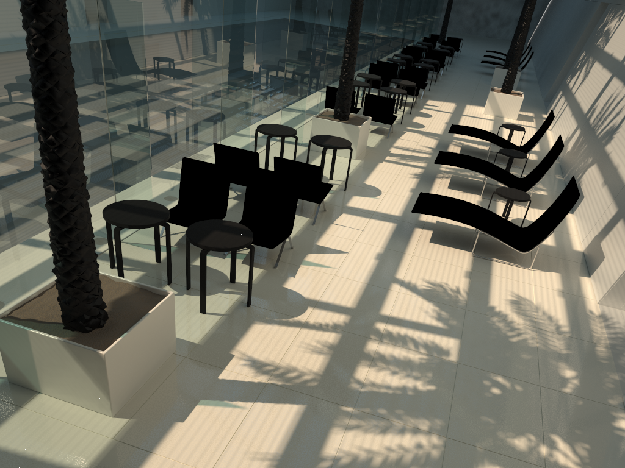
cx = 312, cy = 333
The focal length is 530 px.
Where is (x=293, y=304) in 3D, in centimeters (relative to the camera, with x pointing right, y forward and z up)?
(-21, 598, 32)

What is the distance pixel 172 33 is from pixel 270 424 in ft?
16.8

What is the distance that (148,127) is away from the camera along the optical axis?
5743mm

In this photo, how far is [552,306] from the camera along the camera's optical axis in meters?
6.68

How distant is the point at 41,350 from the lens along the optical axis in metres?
4.09

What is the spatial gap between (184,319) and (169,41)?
11.9ft

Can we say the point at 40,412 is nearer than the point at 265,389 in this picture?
Yes

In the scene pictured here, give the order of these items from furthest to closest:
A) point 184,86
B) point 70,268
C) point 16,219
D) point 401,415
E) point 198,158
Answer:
point 198,158 → point 184,86 → point 16,219 → point 401,415 → point 70,268

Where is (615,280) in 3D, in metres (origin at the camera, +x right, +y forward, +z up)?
(3.80, 6.67, 0.66)

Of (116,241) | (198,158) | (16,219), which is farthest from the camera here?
(198,158)

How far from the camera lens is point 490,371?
5.38 metres

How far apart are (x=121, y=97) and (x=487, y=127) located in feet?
39.0

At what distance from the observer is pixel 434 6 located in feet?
85.0

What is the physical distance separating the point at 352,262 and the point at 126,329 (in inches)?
140

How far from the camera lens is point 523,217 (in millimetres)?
8724

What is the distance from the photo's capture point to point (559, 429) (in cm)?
479

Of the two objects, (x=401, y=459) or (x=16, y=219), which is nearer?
(x=401, y=459)

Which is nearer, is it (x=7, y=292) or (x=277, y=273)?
(x=7, y=292)

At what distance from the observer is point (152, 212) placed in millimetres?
5683

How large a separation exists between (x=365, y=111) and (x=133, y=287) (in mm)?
9396

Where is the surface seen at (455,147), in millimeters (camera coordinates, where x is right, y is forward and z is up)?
(3359, 12541, 4384)

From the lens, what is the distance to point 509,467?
4337 mm

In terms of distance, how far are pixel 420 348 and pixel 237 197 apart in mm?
4274
